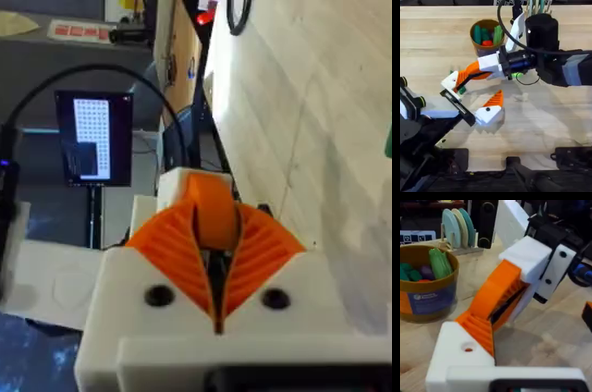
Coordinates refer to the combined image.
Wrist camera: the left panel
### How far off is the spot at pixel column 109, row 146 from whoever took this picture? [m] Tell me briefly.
2.05 metres from the camera.

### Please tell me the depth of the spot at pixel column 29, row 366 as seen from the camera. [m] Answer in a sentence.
I'd estimate 2.19 metres.

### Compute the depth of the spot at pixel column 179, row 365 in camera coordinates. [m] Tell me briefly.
About 0.11 metres.

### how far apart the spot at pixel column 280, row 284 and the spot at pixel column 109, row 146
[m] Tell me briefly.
Roughly 1.99 metres in a straight line.

